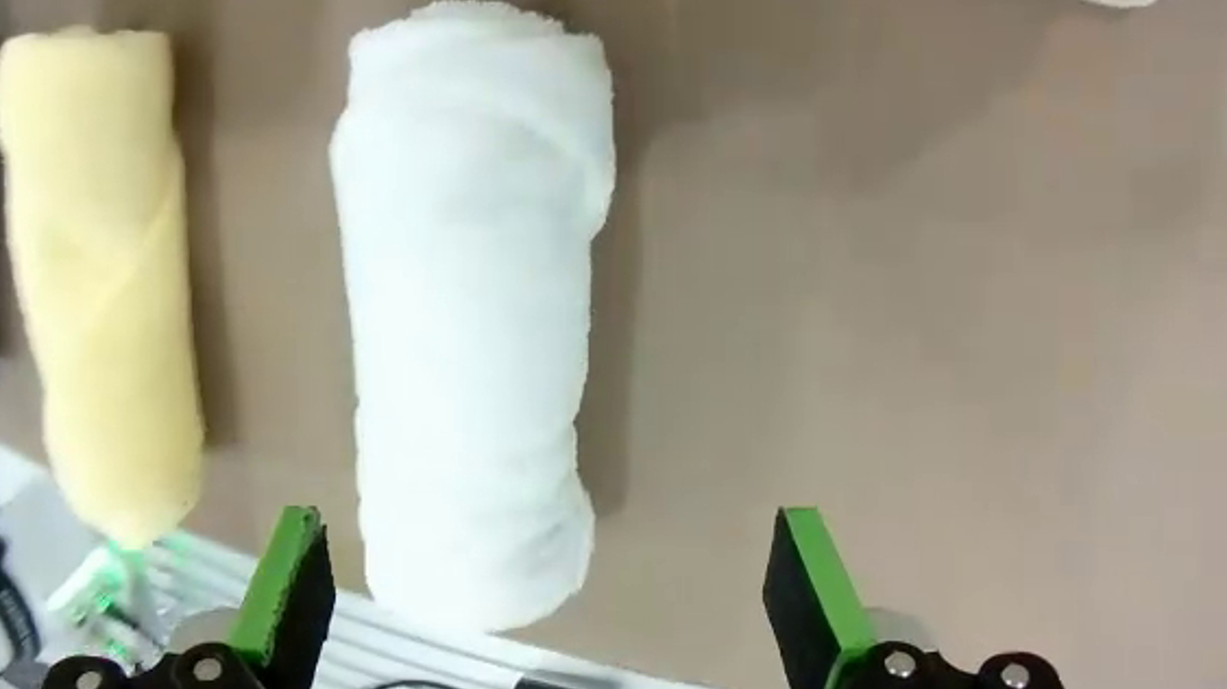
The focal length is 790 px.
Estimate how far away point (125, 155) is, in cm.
27.2
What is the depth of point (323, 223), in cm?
31.0
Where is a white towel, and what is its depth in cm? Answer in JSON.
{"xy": [471, 155], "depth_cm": 20.8}
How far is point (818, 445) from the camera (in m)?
0.287
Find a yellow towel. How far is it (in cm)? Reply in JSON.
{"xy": [79, 99], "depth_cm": 25.1}
